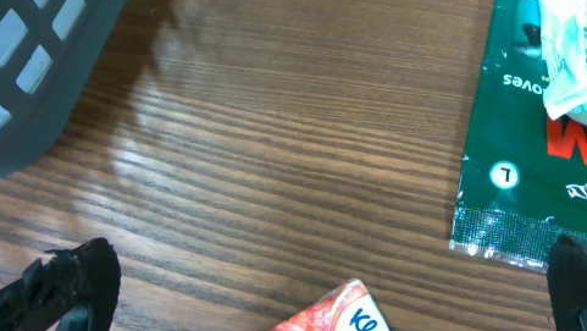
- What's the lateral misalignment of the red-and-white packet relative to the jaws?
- 0.2 centimetres right.
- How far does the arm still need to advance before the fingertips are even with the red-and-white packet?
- 4.8 centimetres.
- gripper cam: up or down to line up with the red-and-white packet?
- Down.
